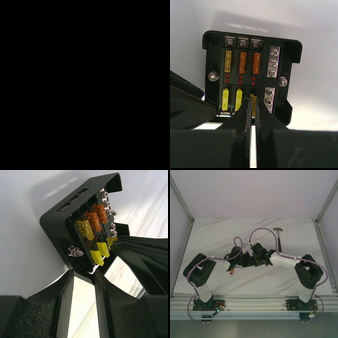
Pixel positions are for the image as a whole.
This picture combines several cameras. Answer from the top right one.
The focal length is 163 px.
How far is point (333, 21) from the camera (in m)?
0.172
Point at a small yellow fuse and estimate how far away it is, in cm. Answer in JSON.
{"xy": [253, 98], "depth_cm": 14.4}
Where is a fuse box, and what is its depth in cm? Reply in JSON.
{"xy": [288, 56], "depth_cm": 15.2}
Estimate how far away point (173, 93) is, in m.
0.096
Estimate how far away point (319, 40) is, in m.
0.175
